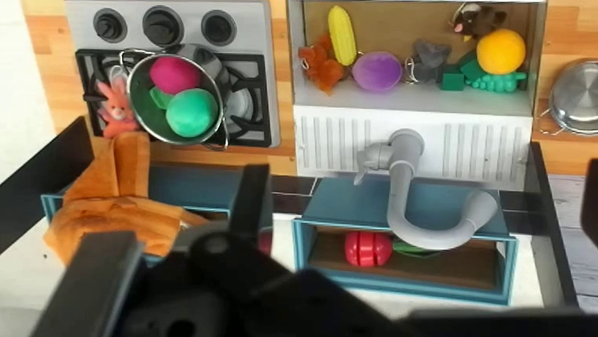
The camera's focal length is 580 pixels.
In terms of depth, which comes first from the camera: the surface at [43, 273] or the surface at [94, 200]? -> the surface at [94, 200]
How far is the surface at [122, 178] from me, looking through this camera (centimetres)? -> 77 centimeters
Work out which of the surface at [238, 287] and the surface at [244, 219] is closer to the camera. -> the surface at [238, 287]
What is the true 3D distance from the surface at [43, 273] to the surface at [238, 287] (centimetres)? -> 235 centimeters
